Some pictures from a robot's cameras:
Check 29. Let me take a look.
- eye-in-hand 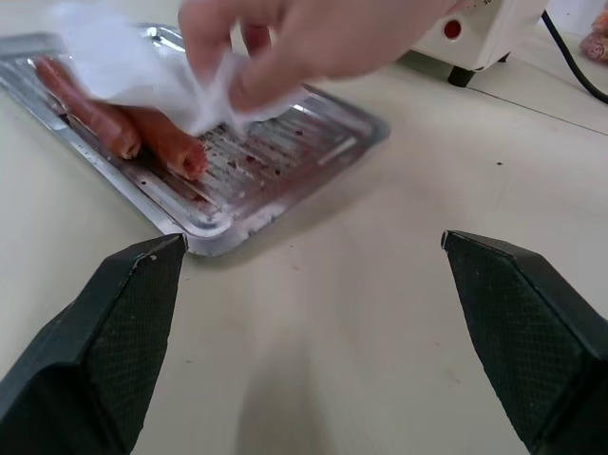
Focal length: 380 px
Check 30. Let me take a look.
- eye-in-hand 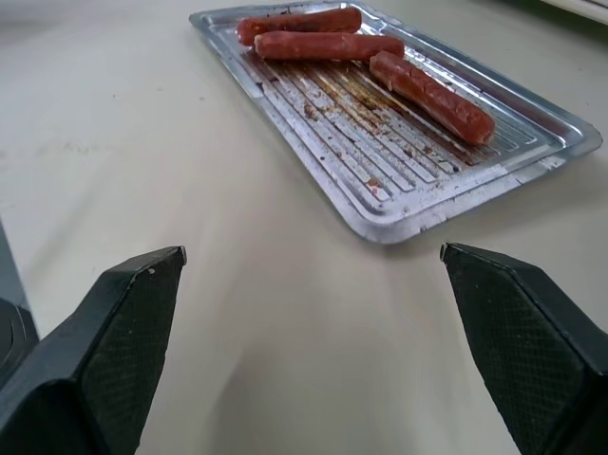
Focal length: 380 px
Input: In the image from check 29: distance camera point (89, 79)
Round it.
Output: 17 centimetres
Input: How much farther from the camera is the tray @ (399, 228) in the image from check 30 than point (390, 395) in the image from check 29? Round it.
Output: 3 centimetres
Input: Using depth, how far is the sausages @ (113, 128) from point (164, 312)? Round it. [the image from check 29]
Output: 11 centimetres
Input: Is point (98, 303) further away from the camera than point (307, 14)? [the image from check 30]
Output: no
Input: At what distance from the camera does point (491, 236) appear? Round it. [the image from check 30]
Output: 15 centimetres
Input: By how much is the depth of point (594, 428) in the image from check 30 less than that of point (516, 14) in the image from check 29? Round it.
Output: 22 centimetres
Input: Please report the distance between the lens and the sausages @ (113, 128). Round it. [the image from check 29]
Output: 16 centimetres
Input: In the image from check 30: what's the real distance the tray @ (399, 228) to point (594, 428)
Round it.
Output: 9 centimetres
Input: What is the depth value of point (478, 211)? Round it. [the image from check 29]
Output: 19 centimetres
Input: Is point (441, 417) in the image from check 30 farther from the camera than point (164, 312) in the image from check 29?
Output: yes
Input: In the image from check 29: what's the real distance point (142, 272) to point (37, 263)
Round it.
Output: 8 centimetres
